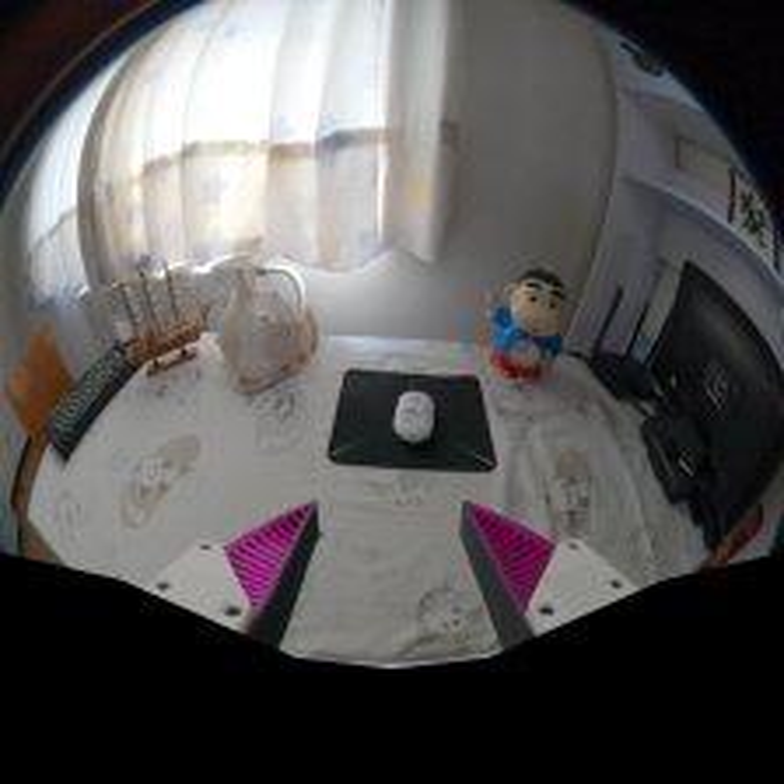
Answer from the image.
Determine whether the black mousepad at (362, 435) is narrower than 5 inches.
No.

